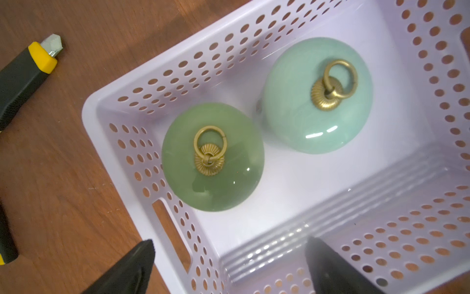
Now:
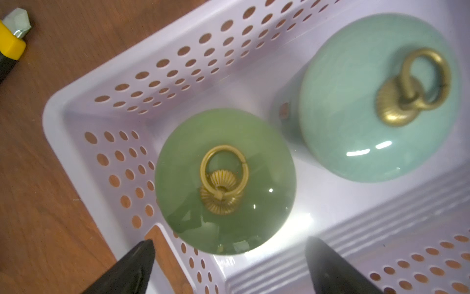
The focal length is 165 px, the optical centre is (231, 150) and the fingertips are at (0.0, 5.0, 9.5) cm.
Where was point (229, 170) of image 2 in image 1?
[214, 143]
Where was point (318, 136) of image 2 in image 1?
[278, 121]
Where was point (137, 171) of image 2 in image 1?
[146, 156]
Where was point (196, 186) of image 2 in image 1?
[191, 155]
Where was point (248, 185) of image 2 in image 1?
[228, 153]
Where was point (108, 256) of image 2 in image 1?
[117, 238]
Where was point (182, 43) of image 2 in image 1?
[182, 58]
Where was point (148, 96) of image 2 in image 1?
[155, 98]
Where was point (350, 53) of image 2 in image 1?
[294, 63]
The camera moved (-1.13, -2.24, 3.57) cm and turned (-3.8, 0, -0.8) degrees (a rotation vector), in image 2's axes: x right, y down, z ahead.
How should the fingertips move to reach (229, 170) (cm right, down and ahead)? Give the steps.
Match in image 1: (214, 143)
Lens distortion: small
With the camera's turn undone = (214, 143) rotated by (3.8, 0, 0.8) degrees = (214, 132)
Disparity in y = 132 - 170 = -38 px
Pixels from centre = 132 - 150 = -18 px
Depth = (focal length × move down - pixels from centre × move ahead) / disparity = (165 × (-2.24) - (-18) × 3.57) / (-38) = (-369.6 - (-64.26)) / (-38) = -305.34 / (-38) = 8.0 cm
Right of the camera = (x - centre x) × depth / focal length = (229 - 231) × 8.0 / 165 = -0.1 cm
Down from the camera = (y - centre y) × depth / focal length = (170 - 150) × 8.0 / 165 = 1.0 cm
From the fingertips = (right, down, depth) - fingertips = (-0.1, 1.0, 8.0) - (0.0, 5.0, 9.5) = (-0.1, -4.0, -1.5) cm
Would closing now pinch that exact spot? no
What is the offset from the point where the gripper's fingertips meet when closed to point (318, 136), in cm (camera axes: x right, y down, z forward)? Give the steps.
Match in image 1: (278, 121)
Lens distortion: small
With the camera's turn undone = (278, 121) rotated by (3.8, 0, 0.8) degrees = (279, 110)
Disparity in x = 279 - 318 = -39 px
Pixels from centre = 279 - 231 = 48 px
Depth = (focal length × move right - pixels from centre × move ahead) / disparity = (165 × (-1.13) - 48 × 3.57) / (-39) = (-186.45 - 171.36) / (-39) = -357.81 / (-39) = 9.2 cm
Right of the camera = (x - centre x) × depth / focal length = (318 - 231) × 9.2 / 165 = 4.9 cm
Down from the camera = (y - centre y) × depth / focal length = (136 - 150) × 9.2 / 165 = -0.8 cm
From the fingertips = (right, down, depth) - fingertips = (4.9, -0.8, 9.2) - (0.0, 5.0, 9.5) = (4.9, -5.8, -0.3) cm
Would closing now pinch that exact spot? no
